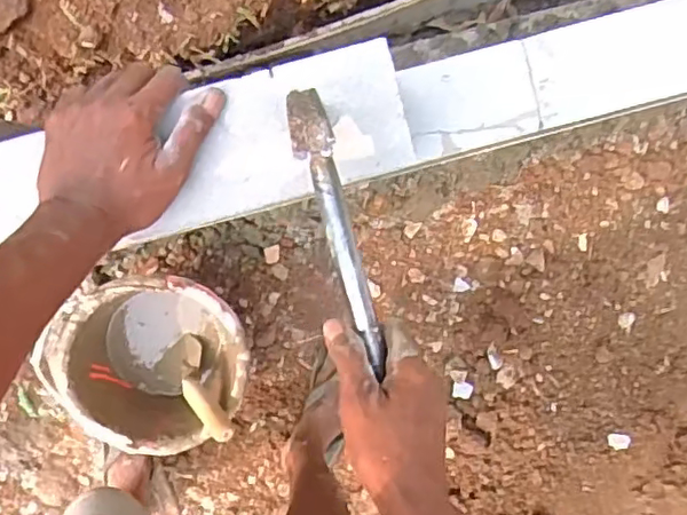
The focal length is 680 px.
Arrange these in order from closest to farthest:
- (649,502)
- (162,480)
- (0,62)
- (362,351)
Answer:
(362,351) → (0,62) → (649,502) → (162,480)

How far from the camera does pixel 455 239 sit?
1.23 metres

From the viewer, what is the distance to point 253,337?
1.24 meters

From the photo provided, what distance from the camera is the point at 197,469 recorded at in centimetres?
128.5

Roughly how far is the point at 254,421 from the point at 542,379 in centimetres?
53.4

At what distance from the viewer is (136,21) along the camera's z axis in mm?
1007

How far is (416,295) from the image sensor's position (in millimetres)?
1240

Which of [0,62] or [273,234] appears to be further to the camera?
[273,234]

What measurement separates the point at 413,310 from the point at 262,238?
0.31 m

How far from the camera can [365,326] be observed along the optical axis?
0.47 metres

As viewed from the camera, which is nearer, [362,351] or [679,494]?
[362,351]

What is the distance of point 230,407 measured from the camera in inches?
43.00

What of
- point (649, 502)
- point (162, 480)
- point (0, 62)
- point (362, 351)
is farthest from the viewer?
point (162, 480)

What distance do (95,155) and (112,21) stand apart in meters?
0.61

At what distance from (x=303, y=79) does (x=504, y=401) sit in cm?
87.8

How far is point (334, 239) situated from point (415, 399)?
0.12 meters

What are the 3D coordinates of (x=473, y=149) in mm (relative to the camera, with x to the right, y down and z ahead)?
(138, -115, 720)

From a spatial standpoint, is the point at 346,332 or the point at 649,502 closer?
the point at 346,332

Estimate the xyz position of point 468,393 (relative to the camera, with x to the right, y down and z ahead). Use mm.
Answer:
(227, 246, 1230)

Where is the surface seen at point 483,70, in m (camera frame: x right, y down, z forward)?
(0.148, -0.197, 0.713)

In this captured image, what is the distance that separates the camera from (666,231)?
120.4cm

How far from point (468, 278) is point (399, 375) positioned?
0.81 metres

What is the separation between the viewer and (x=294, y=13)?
1.09 m
